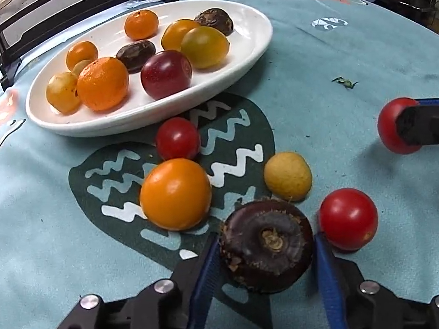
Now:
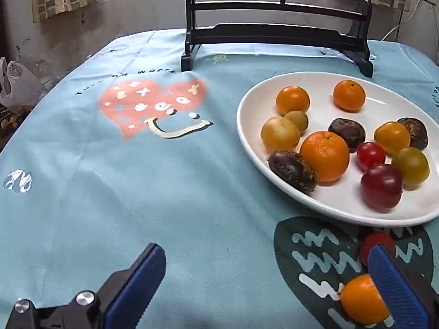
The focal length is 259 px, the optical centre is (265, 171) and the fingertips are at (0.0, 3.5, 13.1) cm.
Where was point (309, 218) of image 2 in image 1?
[104, 148]
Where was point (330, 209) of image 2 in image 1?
[104, 122]
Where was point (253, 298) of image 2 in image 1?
[70, 255]
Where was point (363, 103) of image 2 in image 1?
[157, 25]
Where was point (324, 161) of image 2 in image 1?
[96, 86]
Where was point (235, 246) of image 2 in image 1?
[47, 214]
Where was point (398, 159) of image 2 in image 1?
[183, 45]
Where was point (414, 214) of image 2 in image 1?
[207, 82]
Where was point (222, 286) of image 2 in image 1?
[44, 256]
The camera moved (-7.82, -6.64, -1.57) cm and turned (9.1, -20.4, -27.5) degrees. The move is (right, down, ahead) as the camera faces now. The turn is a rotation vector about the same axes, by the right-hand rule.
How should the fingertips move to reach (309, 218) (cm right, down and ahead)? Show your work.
In image 1: (104, 148)
Lens distortion: too large to triangulate
Depth ~ 21.3 cm
Right of the camera = (x - centre x) * depth / focal length = (309 - 265) * 21.3 / 259 = 3.6 cm
Down from the camera = (y - centre y) * depth / focal length = (218 - 171) * 21.3 / 259 = 3.9 cm
Offset = (right, down, depth) - fingertips = (3.6, 3.9, 21.3) - (0.0, 3.5, 13.1) = (3.6, 0.4, 8.2) cm
Would the fingertips close on that exact spot? no
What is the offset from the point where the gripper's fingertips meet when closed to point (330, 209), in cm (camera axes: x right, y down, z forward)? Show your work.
In image 1: (104, 122)
Lens distortion: too large to triangulate
Depth ~ 17.7 cm
Right of the camera = (x - centre x) * depth / focal length = (330 - 265) * 17.7 / 259 = 4.4 cm
Down from the camera = (y - centre y) * depth / focal length = (209 - 171) * 17.7 / 259 = 2.6 cm
Offset = (right, down, depth) - fingertips = (4.4, 2.6, 17.7) - (0.0, 3.5, 13.1) = (4.4, -0.9, 4.6) cm
Would the fingertips close on that exact spot? no
